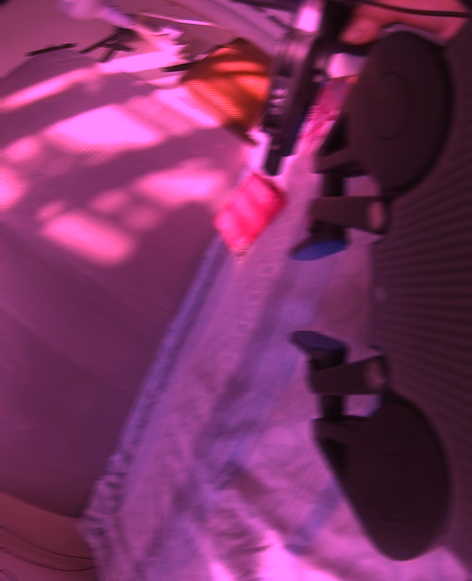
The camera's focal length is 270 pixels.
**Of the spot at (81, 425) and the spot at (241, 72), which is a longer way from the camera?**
The spot at (241, 72).

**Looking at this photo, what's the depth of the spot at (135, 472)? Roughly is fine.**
~285 millimetres.

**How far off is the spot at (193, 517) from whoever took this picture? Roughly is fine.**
~156 millimetres.

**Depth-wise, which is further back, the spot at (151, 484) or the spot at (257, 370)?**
The spot at (151, 484).

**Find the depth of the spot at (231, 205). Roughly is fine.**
~350 millimetres.

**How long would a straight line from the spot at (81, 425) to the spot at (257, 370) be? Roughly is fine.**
~285 millimetres.

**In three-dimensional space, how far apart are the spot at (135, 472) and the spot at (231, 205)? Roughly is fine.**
~383 millimetres.

